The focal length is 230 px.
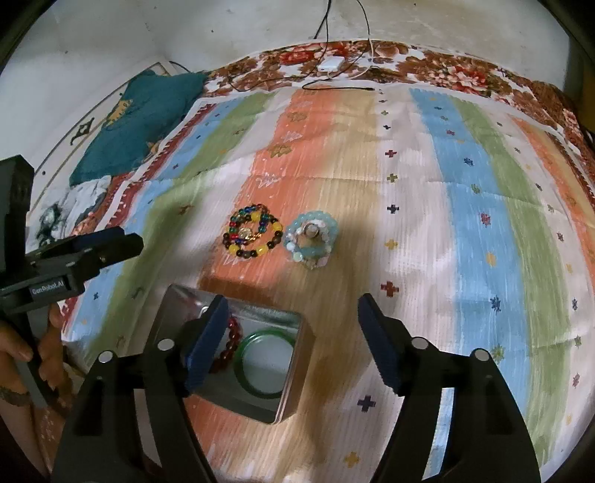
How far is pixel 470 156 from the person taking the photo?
0.952ft

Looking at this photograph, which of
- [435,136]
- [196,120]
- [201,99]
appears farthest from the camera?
[201,99]

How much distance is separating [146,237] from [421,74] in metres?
0.863

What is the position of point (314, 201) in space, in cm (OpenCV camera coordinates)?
(2.4, -5.8, 31.1)

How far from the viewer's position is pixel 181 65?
2.682 ft

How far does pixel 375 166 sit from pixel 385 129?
0.124 m

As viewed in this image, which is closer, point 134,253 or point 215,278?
point 134,253

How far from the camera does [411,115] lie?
0.390 m

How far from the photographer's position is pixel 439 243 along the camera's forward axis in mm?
233

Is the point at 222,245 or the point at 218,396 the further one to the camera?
the point at 222,245

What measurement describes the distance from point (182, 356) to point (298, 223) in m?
0.238

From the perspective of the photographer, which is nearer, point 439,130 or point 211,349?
point 211,349

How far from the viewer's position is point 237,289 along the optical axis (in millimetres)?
258

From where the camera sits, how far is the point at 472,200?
251mm

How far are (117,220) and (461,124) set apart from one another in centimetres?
80.8

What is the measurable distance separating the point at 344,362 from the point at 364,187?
22.9cm

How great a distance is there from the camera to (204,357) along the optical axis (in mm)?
79

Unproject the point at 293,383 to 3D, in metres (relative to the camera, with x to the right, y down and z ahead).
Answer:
(-0.002, 0.104, 0.147)

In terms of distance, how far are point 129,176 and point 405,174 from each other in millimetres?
667

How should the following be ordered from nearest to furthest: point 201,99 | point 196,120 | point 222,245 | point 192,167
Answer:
1. point 222,245
2. point 192,167
3. point 196,120
4. point 201,99

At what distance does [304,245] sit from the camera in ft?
0.899

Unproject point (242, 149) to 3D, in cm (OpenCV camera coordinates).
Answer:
(-10.7, -18.6, 41.8)

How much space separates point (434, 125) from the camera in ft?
1.181
